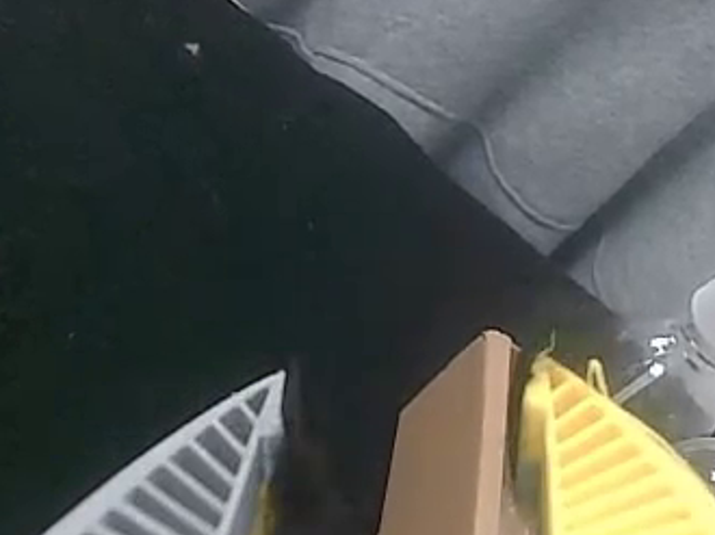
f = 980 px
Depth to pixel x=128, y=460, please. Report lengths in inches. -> I'd say 10.1 in.
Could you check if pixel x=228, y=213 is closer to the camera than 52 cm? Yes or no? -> yes
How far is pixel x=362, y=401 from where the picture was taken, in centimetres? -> It's roughly 32.5 cm from the lens.
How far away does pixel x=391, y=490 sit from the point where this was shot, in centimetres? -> It's roughly 30.2 cm from the lens.
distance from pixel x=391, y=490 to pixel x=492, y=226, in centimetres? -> Somewhere around 18.6 cm.
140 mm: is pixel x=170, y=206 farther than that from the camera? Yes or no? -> yes
